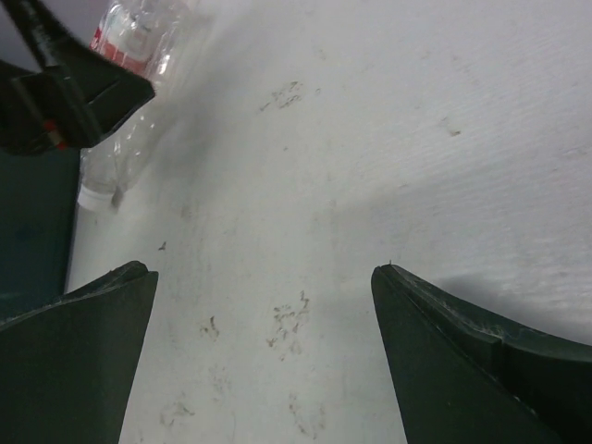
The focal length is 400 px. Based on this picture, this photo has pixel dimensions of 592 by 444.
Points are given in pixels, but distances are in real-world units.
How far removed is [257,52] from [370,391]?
0.237 meters

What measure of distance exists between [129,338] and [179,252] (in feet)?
0.624

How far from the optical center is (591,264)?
139mm

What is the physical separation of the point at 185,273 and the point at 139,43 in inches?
9.26

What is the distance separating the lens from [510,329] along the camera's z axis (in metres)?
0.088

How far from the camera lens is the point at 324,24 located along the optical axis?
0.823 feet

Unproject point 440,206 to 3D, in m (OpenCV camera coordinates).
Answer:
(0.062, -0.007, 0.177)

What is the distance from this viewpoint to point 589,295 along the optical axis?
0.451ft

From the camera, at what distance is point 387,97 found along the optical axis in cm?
20.8

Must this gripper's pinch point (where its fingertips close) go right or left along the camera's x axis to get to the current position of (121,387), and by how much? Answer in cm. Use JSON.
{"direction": "left", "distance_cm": 3.8}

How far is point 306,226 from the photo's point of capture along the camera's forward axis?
0.226m

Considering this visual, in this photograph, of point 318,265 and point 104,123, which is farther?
point 104,123

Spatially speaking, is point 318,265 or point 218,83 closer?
point 318,265

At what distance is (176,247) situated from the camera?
1.023 ft

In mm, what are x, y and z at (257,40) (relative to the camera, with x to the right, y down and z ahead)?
(-29, -135, 296)

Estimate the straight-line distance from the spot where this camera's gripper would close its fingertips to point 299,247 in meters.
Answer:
0.079

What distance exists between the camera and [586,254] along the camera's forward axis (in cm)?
14.0

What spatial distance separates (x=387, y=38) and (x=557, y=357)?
193 millimetres

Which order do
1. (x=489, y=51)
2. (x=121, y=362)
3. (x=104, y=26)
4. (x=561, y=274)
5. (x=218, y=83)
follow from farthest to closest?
(x=104, y=26) → (x=218, y=83) → (x=489, y=51) → (x=561, y=274) → (x=121, y=362)

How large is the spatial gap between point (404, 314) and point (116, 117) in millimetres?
246

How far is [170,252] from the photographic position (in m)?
0.316

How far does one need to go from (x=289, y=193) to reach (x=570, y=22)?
0.489ft

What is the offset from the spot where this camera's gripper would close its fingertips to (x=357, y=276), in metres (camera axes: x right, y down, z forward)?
(0.042, 0.008, 0.049)

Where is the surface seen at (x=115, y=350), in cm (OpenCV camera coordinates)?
(-5.0, 3.6, 10.9)

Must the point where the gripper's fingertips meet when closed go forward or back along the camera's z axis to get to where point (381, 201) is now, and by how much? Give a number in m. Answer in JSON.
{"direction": "forward", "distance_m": 0.049}

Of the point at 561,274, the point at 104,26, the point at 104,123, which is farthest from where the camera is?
the point at 104,26
